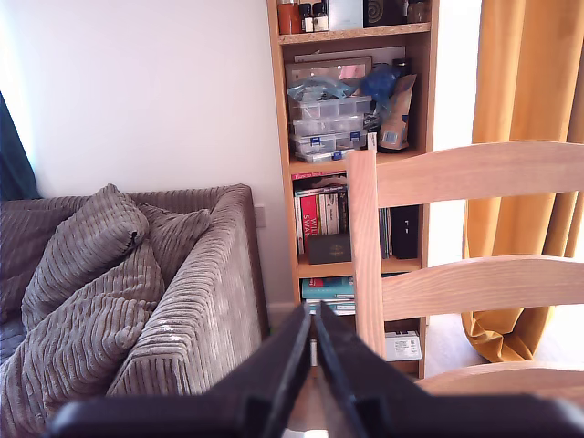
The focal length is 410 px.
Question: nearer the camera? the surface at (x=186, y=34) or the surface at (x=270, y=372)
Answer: the surface at (x=270, y=372)

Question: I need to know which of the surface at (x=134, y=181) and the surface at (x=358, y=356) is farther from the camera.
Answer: the surface at (x=134, y=181)

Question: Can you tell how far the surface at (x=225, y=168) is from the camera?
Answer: ~145 centimetres

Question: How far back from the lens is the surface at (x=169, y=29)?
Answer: ~130 centimetres

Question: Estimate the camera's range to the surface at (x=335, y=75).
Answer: ~122 centimetres

